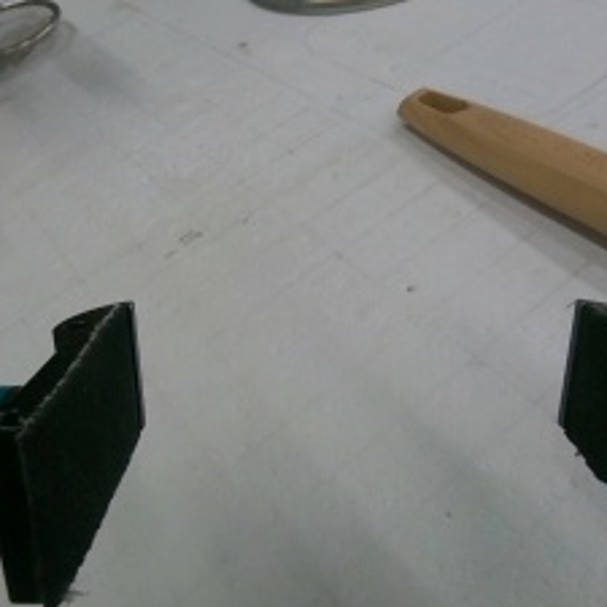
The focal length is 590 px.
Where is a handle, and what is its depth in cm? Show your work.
Position in the image: (570, 176)
Endpoints: (555, 211), (588, 146)
Size in pixels = sqrt((588 - 555)^2 + (211 - 146)^2) = 73 px
Real size: about 2.0 cm
Distance from the camera = focal length * real size / size in pixels = 590 * 2.0 / 73 = 16.2 cm
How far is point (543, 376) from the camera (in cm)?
14.9
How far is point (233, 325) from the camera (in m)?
0.182
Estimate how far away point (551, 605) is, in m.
0.117
